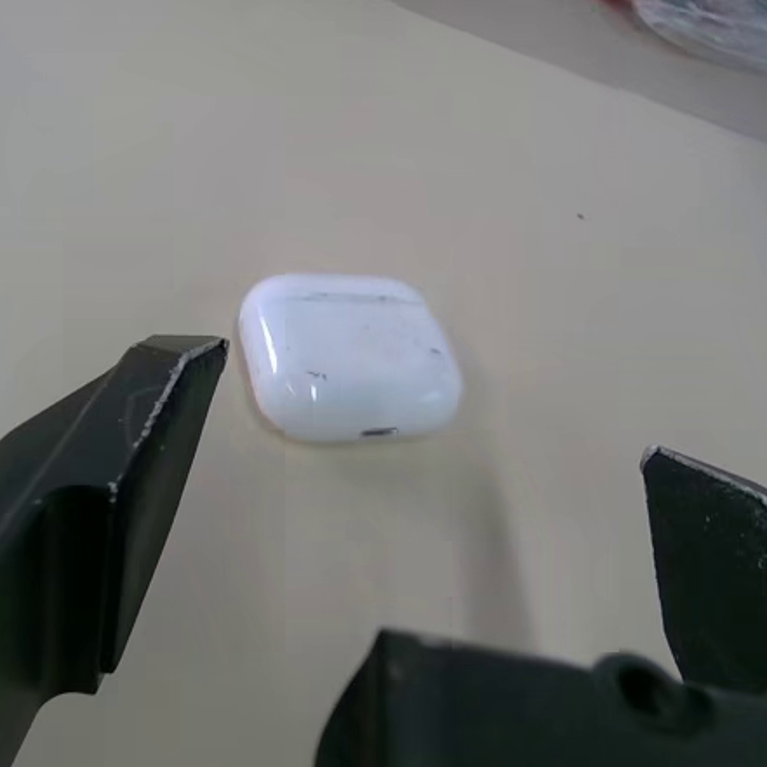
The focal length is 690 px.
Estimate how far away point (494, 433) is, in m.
0.16
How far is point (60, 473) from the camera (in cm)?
6.2
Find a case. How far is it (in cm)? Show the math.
Pixel: (350, 359)
Edges: (244, 358), (454, 358)
Apparent size = 454 - 244 = 210 px
Real size ~ 4.8 cm
Distance from the camera = focal length * real size / apparent size = 690 * 4.8 / 210 = 15.8 cm
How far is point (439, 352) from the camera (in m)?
0.16
